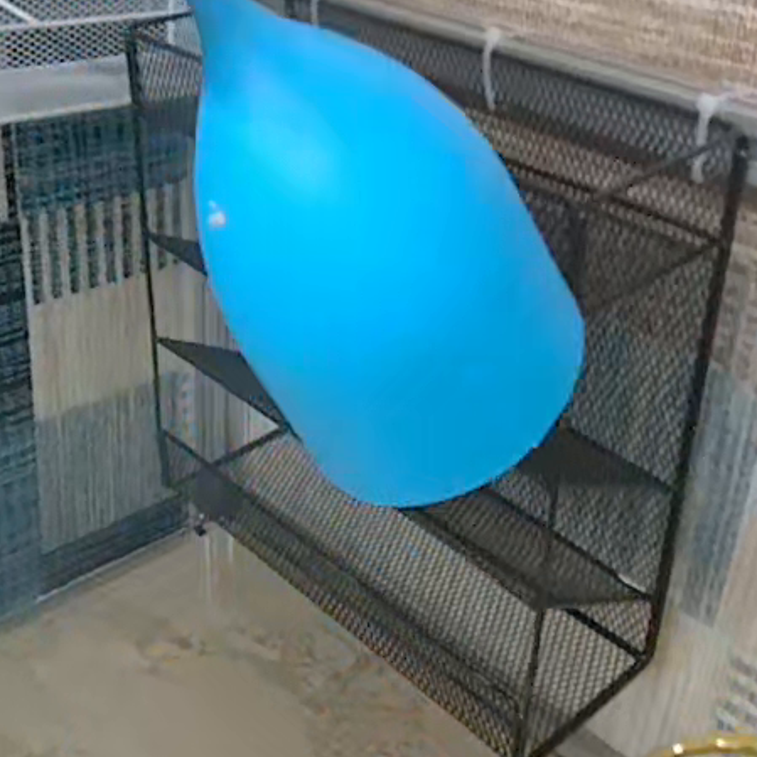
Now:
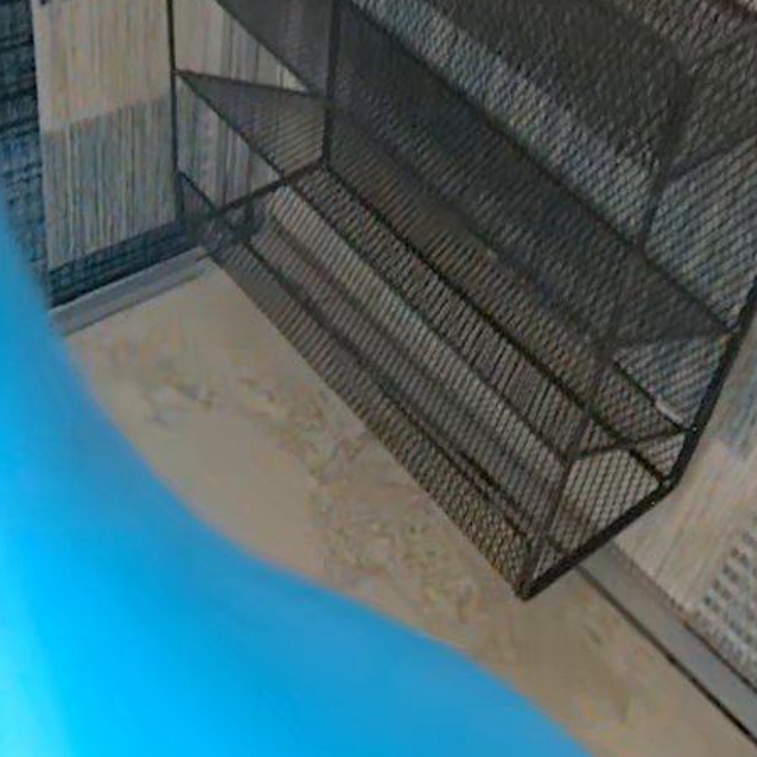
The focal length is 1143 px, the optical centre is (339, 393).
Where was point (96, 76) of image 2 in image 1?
[85, 367]
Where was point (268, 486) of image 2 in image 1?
[265, 720]
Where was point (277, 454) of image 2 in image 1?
[271, 691]
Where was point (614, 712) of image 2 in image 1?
out of view
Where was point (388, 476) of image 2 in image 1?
[380, 701]
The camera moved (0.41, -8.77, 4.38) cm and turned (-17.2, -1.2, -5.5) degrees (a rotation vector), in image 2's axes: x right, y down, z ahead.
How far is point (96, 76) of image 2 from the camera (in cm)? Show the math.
Match in image 1: (85, 367)
Lens distortion: small, but non-square pixels can throw off triangulation
Depth ≈ 75.7 cm
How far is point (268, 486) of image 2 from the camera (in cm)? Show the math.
Match in image 1: (265, 720)
Lens distortion: small, but non-square pixels can throw off triangulation
Depth ≈ 70.7 cm
